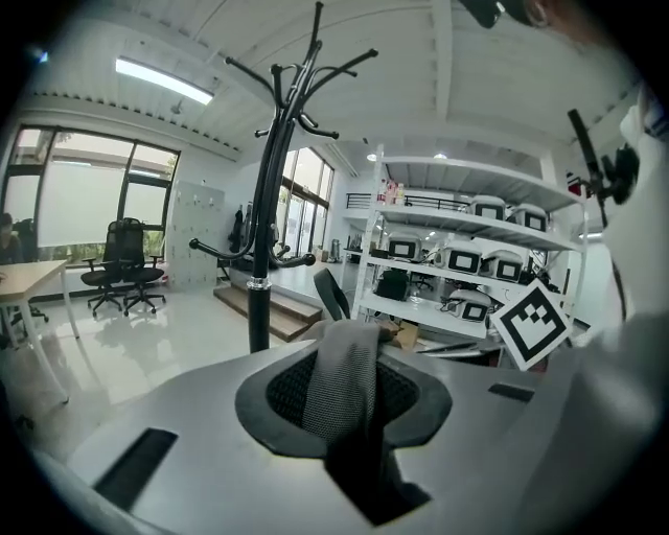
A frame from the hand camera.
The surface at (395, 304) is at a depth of 129 centimetres.
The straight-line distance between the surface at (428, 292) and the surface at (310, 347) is 444 centimetres.
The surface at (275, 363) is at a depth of 7 centimetres.
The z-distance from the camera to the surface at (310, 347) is 9 centimetres.
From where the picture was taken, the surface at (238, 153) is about 269 centimetres away.
